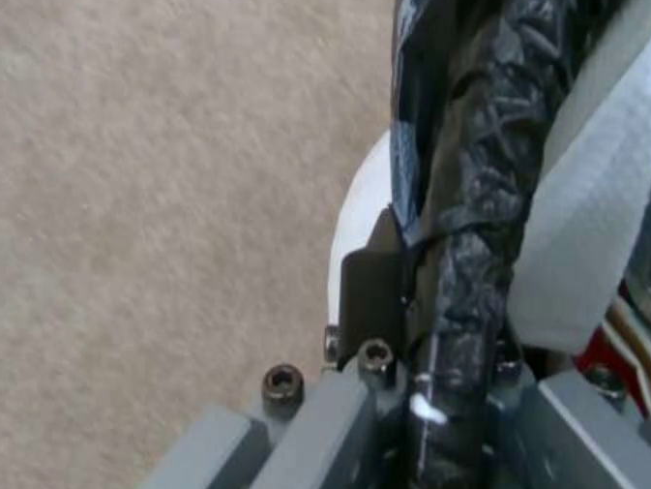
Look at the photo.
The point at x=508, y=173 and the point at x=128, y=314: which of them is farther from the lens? The point at x=128, y=314.
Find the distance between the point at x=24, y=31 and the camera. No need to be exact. 40 cm.
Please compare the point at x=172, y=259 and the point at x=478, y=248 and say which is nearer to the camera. The point at x=478, y=248.
